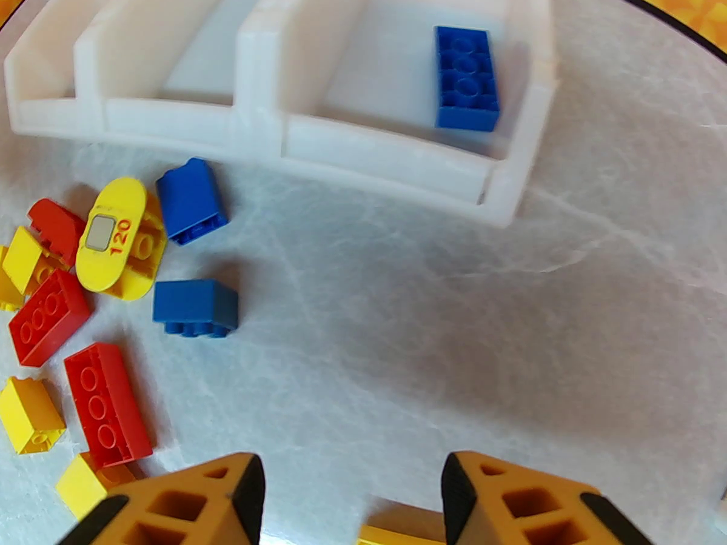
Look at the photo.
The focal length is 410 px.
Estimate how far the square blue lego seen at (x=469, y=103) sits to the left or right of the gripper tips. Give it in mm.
right 62 mm

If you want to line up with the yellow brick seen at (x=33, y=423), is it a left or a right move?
left

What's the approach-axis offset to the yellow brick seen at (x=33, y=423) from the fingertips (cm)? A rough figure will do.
4 cm

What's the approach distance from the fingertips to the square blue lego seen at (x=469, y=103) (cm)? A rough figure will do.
15 cm

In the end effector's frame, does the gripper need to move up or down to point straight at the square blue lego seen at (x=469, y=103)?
up

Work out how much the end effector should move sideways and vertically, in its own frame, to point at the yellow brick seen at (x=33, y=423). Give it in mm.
left 182 mm, down 77 mm

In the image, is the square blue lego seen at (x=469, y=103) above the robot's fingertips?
yes

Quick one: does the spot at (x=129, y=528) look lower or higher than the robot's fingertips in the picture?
lower

